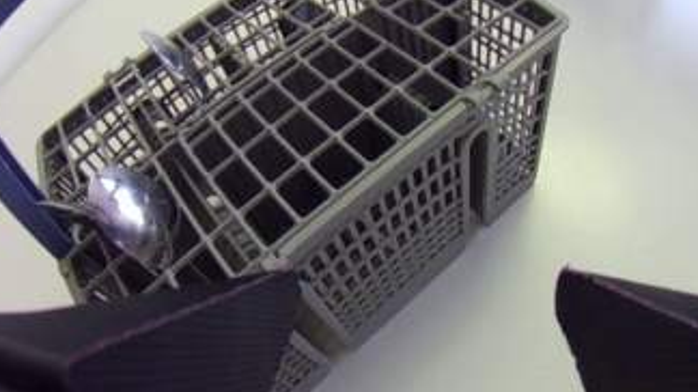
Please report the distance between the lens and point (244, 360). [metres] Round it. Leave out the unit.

0.09

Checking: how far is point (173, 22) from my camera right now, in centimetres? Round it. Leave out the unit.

46

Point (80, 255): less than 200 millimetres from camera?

Yes.

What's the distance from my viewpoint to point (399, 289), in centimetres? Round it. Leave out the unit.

24

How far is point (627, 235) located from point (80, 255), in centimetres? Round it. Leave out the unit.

27

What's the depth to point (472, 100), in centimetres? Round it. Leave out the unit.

17

